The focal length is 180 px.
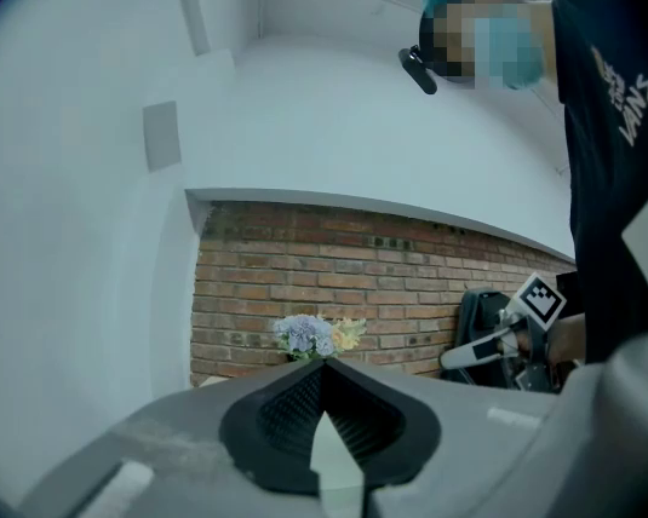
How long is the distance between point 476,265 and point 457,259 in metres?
0.146

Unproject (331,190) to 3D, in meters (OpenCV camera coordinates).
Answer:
(0.025, -0.226, 0.584)

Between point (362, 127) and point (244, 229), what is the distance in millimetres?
635

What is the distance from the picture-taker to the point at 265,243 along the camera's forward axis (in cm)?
66.7

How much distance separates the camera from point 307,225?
70.6 centimetres

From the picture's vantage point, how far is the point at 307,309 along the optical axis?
0.635 meters

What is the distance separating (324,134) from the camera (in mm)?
625

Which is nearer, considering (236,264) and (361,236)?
(236,264)

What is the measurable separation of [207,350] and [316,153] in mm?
808

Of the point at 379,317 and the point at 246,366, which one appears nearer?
the point at 246,366

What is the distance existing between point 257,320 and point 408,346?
1.947 feet

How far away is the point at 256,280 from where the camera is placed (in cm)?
63.0

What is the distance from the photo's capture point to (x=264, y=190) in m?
0.569

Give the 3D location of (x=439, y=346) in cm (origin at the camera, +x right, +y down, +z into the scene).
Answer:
(49.8, 37.3, 67.0)

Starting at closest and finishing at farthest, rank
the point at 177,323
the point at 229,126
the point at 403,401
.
the point at 403,401, the point at 177,323, the point at 229,126

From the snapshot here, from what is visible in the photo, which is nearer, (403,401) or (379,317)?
(403,401)

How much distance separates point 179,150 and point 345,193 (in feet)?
1.893

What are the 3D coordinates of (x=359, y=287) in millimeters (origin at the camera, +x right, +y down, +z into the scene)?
(133, 108, 682)

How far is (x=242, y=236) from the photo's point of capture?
659mm

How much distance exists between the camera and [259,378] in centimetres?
7.9

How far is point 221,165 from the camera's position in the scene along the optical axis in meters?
0.543

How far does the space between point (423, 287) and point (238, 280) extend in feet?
2.426

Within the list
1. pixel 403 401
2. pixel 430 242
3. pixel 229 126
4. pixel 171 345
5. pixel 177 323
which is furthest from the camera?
pixel 430 242
